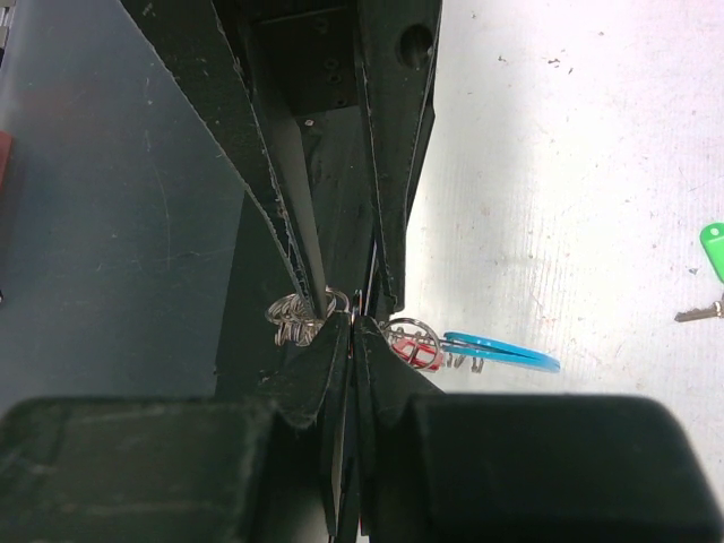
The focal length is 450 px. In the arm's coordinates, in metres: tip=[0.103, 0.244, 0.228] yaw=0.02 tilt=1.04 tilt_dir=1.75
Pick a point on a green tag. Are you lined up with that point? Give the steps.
Green tag: at (713, 234)
Where the gripper would land if lowered vertically: (425, 332)
Gap right in the image ≈ 0.213 m
Gap up in the image ≈ 0.072 m
Image right, in the arm's axes = (cos(yaw), sin(yaw)) = (cos(0.02), sin(0.02)) = (1.000, 0.020)
Image up, in the arm's axes = (-sin(yaw), cos(yaw)) = (-0.020, 1.000)
Move = gap right * image right + gap up * image up = 0.213 * (1.000, 0.020) + 0.072 * (-0.020, 1.000) = (0.212, 0.076) m
Goal = tip + move = (0.103, 0.244) + (0.212, 0.076) = (0.315, 0.320) m
Length of the move = sqrt(0.212^2 + 0.076^2) = 0.225 m
Lined up (within 0.02 m)? 0.225 >= 0.02, so no
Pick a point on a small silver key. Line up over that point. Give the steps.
Small silver key: at (713, 311)
Where the gripper would land if lowered vertically: (425, 332)
Gap right in the image ≈ 0.208 m
Gap up in the image ≈ 0.015 m
Image right, in the arm's axes = (cos(yaw), sin(yaw)) = (cos(0.02), sin(0.02)) = (1.000, 0.020)
Image up, in the arm's axes = (-sin(yaw), cos(yaw)) = (-0.020, 1.000)
Move = gap right * image right + gap up * image up = 0.208 * (1.000, 0.020) + 0.015 * (-0.020, 1.000) = (0.208, 0.019) m
Goal = tip + move = (0.103, 0.244) + (0.208, 0.019) = (0.311, 0.263) m
Length of the move = sqrt(0.208^2 + 0.019^2) = 0.209 m
Lined up to begin with (within 0.02 m)? 0.209 >= 0.02, so no
